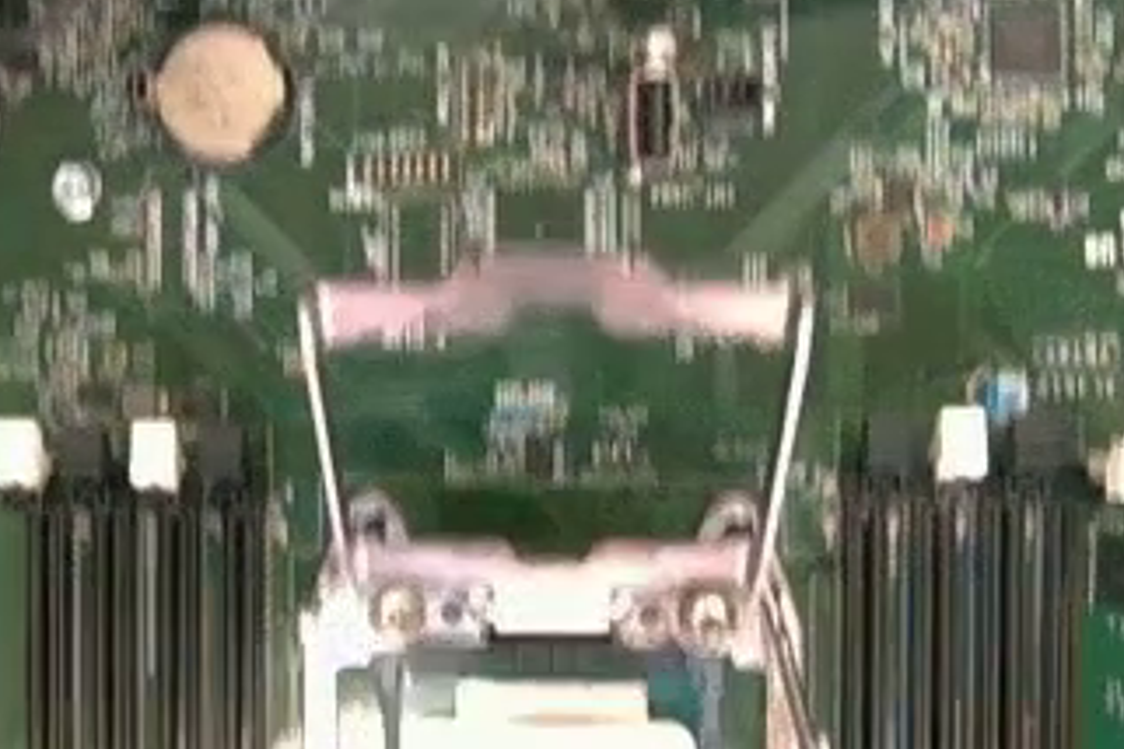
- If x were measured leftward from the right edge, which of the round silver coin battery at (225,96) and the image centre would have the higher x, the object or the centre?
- the object
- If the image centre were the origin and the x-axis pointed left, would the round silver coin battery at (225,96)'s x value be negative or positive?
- positive
